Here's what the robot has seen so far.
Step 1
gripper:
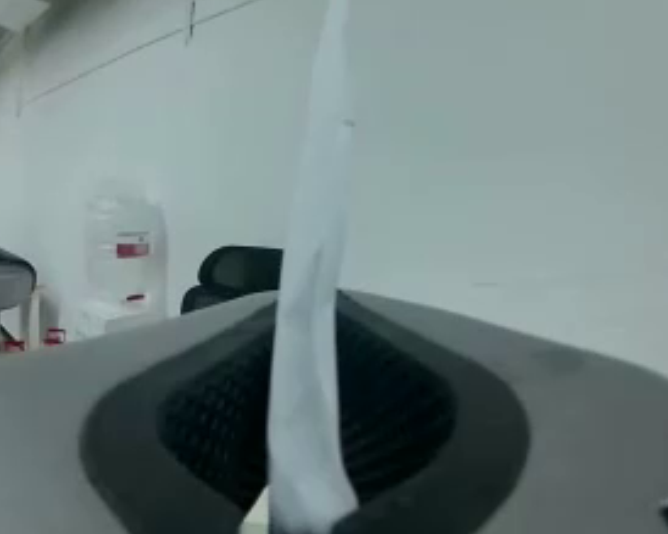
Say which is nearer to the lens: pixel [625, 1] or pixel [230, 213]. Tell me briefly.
I'd say pixel [625, 1].
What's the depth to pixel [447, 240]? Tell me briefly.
Its depth is about 1030 millimetres.
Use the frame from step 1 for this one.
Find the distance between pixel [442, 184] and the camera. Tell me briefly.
That's 1015 millimetres.
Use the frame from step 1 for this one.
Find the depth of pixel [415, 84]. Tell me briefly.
The camera is 1006 millimetres from pixel [415, 84].
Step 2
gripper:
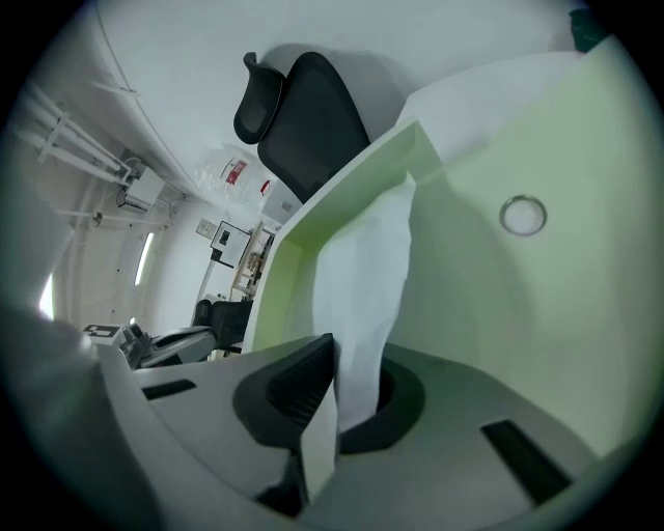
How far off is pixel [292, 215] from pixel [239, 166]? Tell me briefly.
Best guess: 473 millimetres.
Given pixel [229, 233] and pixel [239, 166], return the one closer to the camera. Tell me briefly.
That's pixel [239, 166].
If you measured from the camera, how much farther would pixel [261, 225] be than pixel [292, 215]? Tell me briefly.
My estimate is 922 millimetres.
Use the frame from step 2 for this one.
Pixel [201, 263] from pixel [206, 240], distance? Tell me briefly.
Around 794 millimetres, point to point.
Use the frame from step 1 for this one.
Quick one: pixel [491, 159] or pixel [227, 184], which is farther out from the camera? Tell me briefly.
The more distant is pixel [227, 184].
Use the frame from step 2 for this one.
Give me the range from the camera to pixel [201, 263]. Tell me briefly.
It's 4207 millimetres away.
